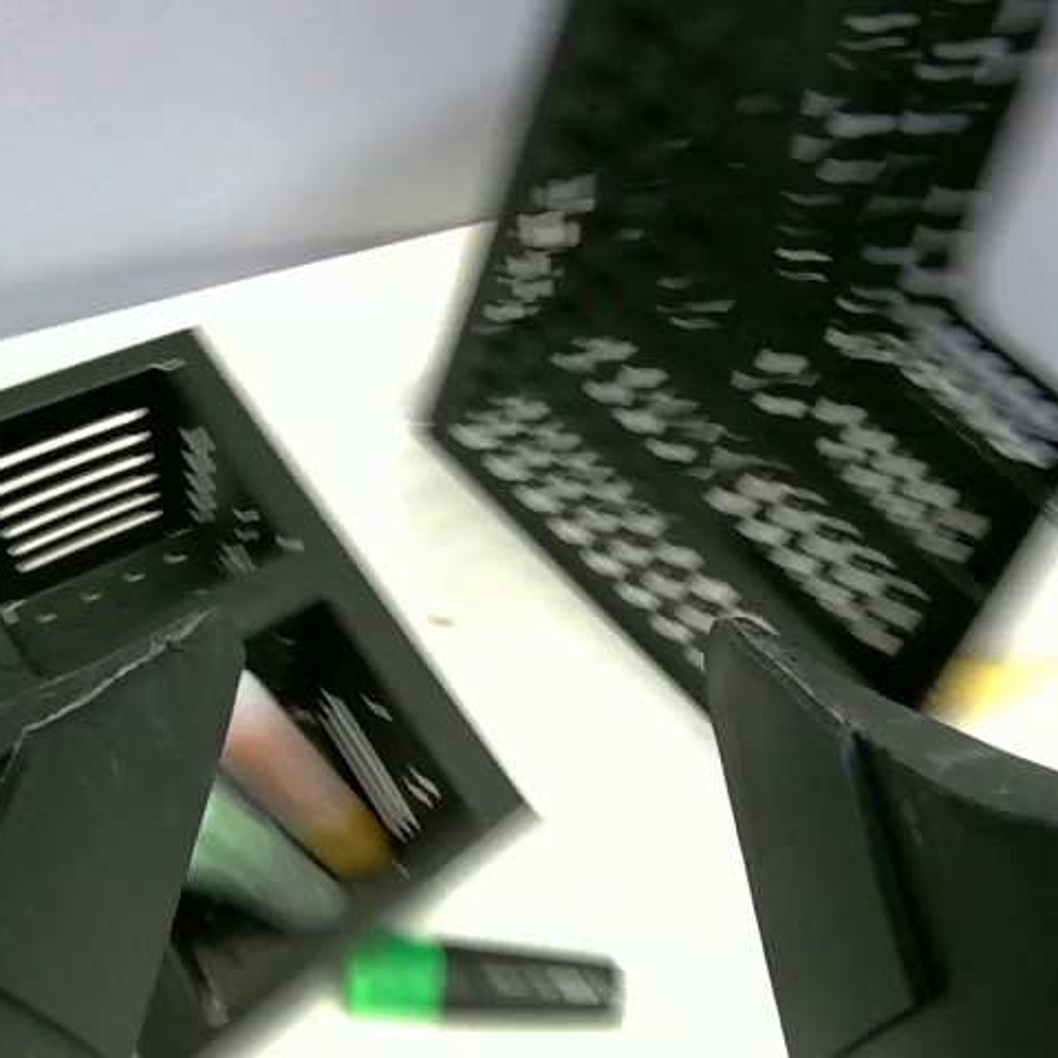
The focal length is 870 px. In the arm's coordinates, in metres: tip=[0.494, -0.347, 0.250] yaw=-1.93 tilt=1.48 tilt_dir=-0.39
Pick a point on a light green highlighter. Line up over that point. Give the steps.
Light green highlighter: pixel (247, 865)
Where the gripper would land: (353, 852)
Offset right in the image ≈ -0.032 m
Offset up in the image ≈ -0.015 m
Image right, in the arm's axes = (cos(yaw), sin(yaw)) = (cos(-1.93), sin(-1.93)) = (-0.352, -0.936)
Image up, in the arm's axes = (-sin(yaw), cos(yaw)) = (0.936, -0.352)
Move = offset right * image right + offset up * image up = -0.032 * (-0.352, -0.936) + (-0.015) * (0.936, -0.352) = (-0.003, 0.035) m
Target = tip + move = (0.494, -0.347) + (-0.003, 0.035) = (0.491, -0.312) m
Distance to move = sqrt((-0.003)^2 + 0.035^2) = 0.035 m
Lined up before moving (within 0.02 m)? 0.035 >= 0.02, so no
